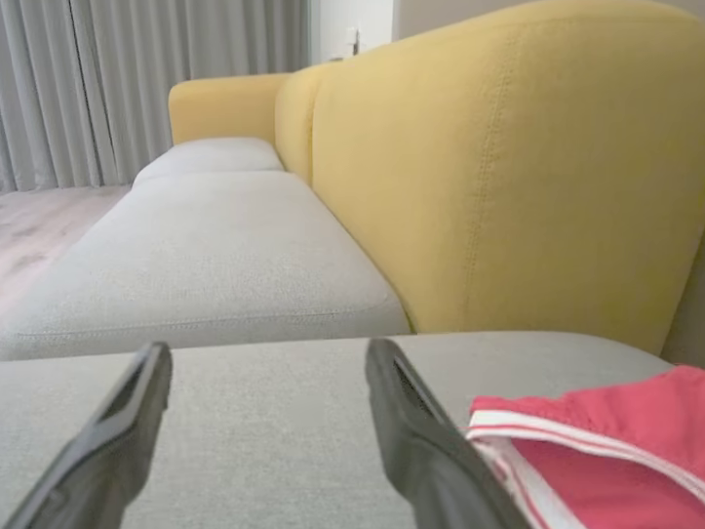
foreground pick, the garment @ (690, 483) vs the spot at pixel (73, 153):
The garment @ (690, 483)
the spot at pixel (646, 178) range from camera:
22.8 in
dist the spot at pixel (296, 57) to the garment @ (690, 483):
145.9 in
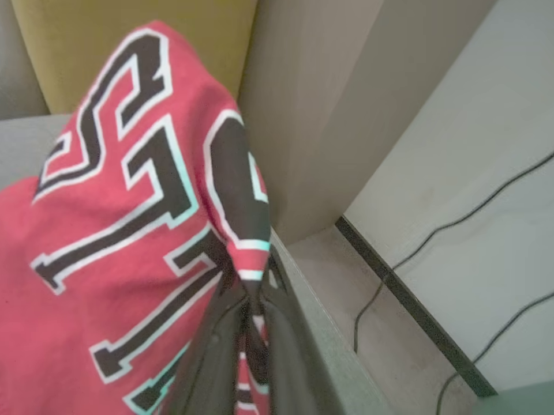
foreground pick, the spot at pixel (178, 22) vs the spot at pixel (205, 53):
The spot at pixel (178, 22)
the spot at pixel (401, 123) range from camera:
24.9 in
dist the spot at pixel (368, 80) to the spot at pixel (205, 53):
9.4 in
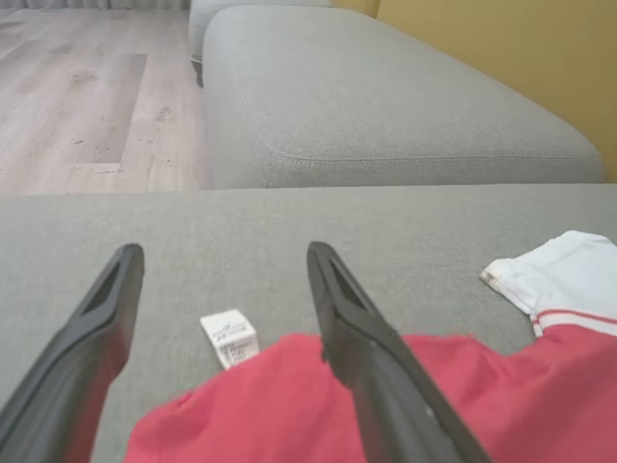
foreground pick, the spot at pixel (127, 78) vs the garment @ (571, 418):
The garment @ (571, 418)
the label @ (230, 336) range from camera:
9.5 in
dist the label @ (230, 336) to the garment @ (571, 418):
7.1 in
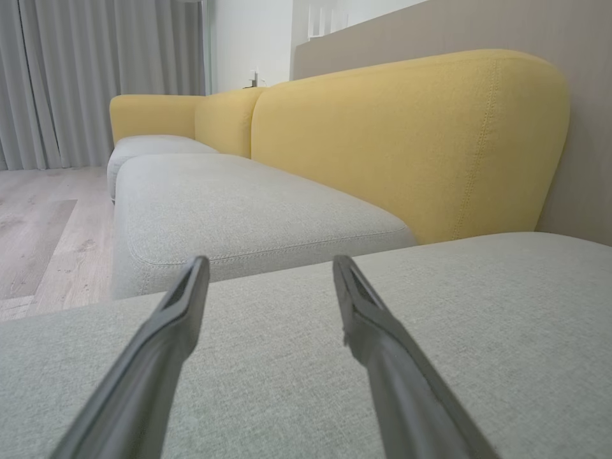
foreground pick, the spot at pixel (400, 357) vs the yellow backrest @ (404, 140):
The spot at pixel (400, 357)
the spot at pixel (85, 138) range from camera:
110.3 in
dist the yellow backrest @ (404, 140) to the spot at pixel (324, 211):
10.5 in
